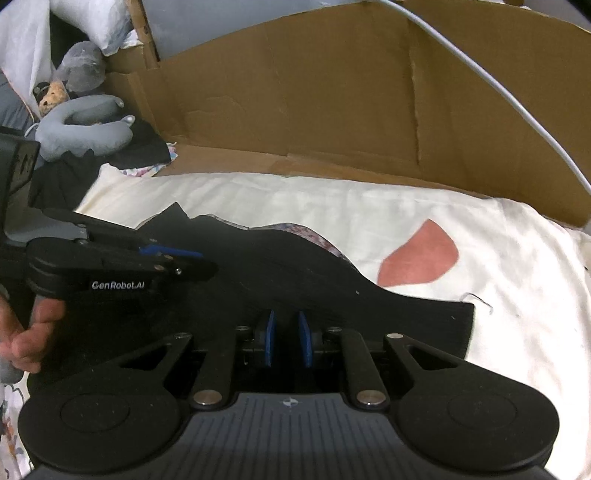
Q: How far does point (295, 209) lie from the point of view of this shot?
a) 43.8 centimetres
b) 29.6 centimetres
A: b
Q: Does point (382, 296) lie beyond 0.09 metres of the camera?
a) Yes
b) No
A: a
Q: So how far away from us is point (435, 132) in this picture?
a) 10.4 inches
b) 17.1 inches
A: a
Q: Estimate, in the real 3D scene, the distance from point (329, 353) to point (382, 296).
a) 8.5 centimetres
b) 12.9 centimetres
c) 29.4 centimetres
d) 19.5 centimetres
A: a
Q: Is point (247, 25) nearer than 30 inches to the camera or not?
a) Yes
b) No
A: a
